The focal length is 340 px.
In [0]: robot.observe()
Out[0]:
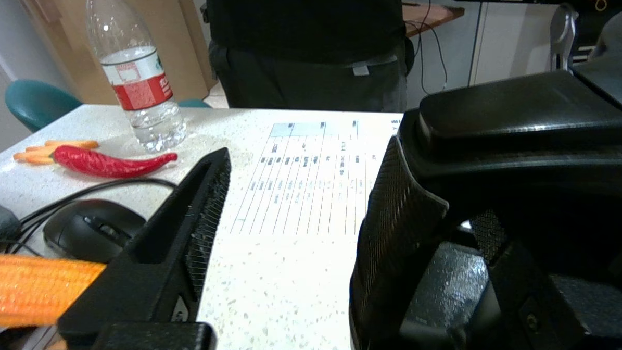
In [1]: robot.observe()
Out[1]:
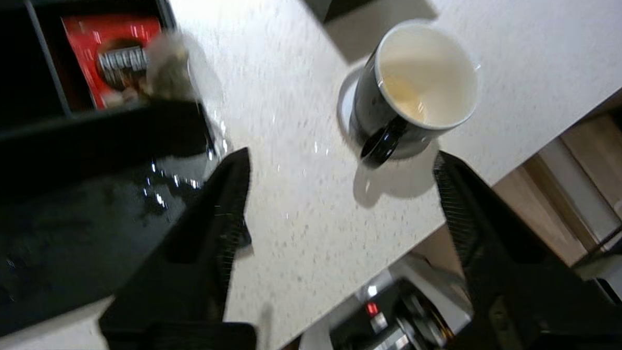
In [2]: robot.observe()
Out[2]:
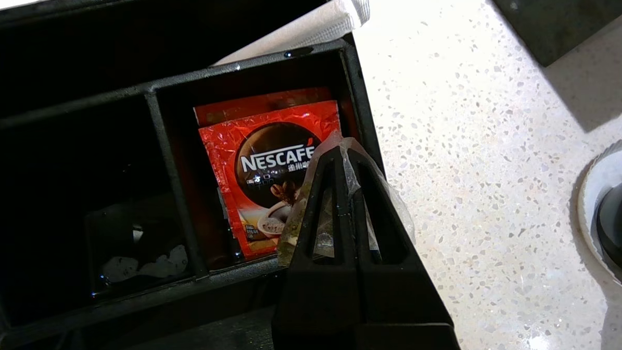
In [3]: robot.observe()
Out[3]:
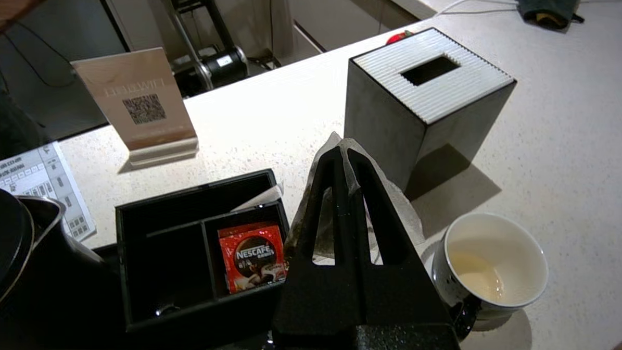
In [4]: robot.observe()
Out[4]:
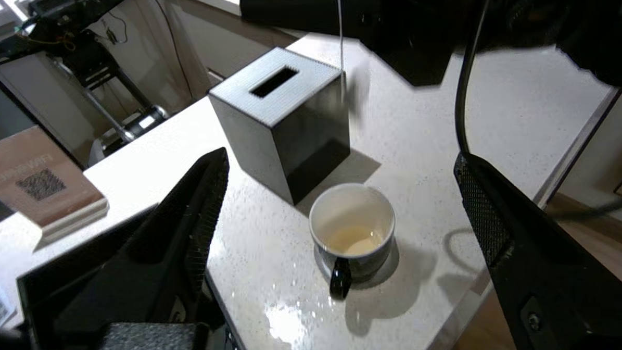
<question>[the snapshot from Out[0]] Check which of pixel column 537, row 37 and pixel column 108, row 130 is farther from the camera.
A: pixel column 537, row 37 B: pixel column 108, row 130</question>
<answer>A: pixel column 537, row 37</answer>
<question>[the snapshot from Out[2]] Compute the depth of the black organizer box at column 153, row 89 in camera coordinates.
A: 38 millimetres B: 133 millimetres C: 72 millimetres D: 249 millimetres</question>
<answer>B: 133 millimetres</answer>
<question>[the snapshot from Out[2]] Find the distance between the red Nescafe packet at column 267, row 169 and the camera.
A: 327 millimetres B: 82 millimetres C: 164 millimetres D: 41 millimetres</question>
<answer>C: 164 millimetres</answer>
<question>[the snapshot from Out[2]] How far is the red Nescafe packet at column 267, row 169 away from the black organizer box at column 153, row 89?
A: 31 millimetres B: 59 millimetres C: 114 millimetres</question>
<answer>B: 59 millimetres</answer>
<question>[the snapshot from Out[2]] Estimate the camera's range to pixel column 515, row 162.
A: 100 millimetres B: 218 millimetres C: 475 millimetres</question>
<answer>B: 218 millimetres</answer>
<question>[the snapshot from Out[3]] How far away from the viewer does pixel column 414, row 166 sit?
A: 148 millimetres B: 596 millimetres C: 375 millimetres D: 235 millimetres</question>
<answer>C: 375 millimetres</answer>
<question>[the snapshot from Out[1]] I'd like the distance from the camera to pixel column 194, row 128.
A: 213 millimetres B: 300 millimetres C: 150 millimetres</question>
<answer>B: 300 millimetres</answer>
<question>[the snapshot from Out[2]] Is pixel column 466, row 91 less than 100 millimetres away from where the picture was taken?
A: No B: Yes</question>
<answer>A: No</answer>
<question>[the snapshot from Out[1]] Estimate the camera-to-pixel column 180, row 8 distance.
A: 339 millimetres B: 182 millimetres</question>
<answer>A: 339 millimetres</answer>
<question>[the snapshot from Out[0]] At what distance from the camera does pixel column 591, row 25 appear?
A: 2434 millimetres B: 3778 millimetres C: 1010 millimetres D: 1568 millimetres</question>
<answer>C: 1010 millimetres</answer>
